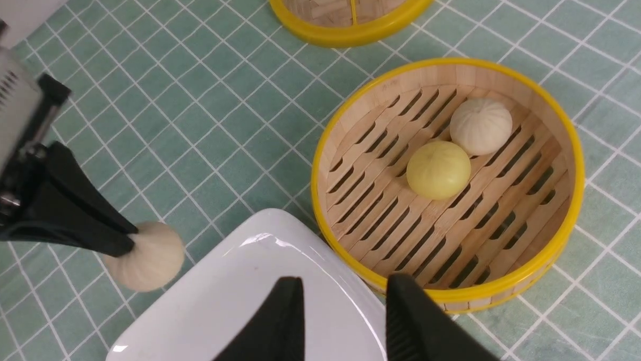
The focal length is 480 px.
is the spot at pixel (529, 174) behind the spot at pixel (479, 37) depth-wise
no
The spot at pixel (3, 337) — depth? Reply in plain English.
Somewhere near 0.529 meters.
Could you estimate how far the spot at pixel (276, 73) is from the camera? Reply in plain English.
Close to 0.585 meters.
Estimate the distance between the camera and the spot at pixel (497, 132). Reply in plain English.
I'd estimate 0.412 meters.
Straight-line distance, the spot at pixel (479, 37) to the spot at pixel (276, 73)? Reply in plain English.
~0.234 meters
